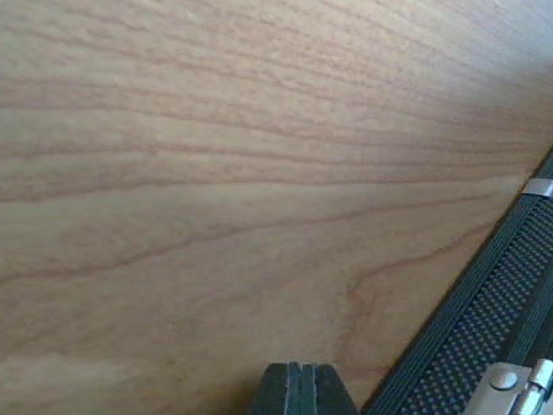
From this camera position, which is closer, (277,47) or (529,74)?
(277,47)

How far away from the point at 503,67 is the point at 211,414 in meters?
0.145

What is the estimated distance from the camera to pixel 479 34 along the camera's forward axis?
0.516ft

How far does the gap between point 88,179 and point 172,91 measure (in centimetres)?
2.0

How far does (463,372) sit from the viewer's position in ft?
0.401

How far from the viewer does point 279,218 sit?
0.318ft

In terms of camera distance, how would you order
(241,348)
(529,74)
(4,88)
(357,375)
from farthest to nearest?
(529,74) > (357,375) > (241,348) > (4,88)

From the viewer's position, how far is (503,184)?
172mm

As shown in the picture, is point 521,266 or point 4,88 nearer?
point 4,88

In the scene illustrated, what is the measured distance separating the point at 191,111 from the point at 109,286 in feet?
0.096

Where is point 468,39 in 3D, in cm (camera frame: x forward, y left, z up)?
(15.2, -5.7, 5.0)

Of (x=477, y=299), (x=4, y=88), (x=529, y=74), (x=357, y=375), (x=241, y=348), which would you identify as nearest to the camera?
(x=4, y=88)

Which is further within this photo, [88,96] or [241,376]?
[241,376]

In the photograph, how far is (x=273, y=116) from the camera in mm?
96

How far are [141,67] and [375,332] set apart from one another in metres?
0.078

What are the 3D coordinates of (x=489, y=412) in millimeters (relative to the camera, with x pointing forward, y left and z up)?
(110, -46, -44)

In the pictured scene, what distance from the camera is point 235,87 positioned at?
89 millimetres

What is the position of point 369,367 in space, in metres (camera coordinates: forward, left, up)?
(0.118, -0.021, -0.037)

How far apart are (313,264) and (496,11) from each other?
0.382 ft

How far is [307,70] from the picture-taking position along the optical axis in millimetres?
102

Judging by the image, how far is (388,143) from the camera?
123mm

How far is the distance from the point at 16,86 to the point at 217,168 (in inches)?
1.30

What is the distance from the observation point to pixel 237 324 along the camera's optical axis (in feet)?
0.293
